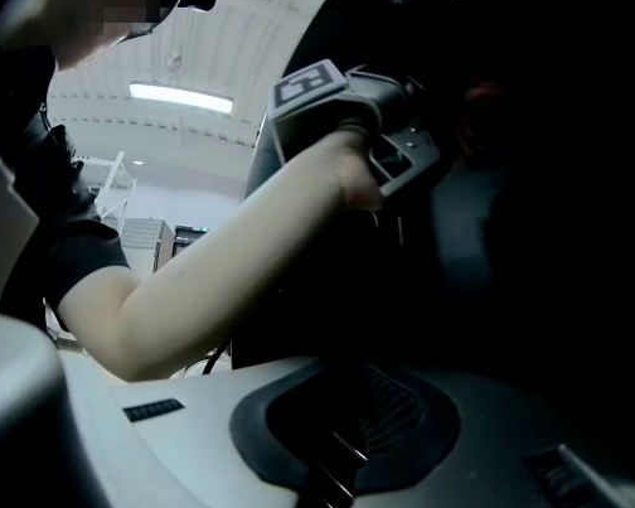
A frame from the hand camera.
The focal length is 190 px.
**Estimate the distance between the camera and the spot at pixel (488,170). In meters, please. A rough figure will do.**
0.22 meters

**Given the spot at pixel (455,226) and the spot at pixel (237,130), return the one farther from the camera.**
the spot at pixel (237,130)

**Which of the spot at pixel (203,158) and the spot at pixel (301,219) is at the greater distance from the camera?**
the spot at pixel (203,158)

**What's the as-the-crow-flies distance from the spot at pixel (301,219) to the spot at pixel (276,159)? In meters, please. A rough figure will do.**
0.22 meters

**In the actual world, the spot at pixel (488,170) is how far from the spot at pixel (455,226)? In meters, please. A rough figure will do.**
0.11 meters

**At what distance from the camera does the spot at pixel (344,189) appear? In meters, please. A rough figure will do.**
0.14 meters

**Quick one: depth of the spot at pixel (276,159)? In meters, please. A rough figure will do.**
0.29 meters

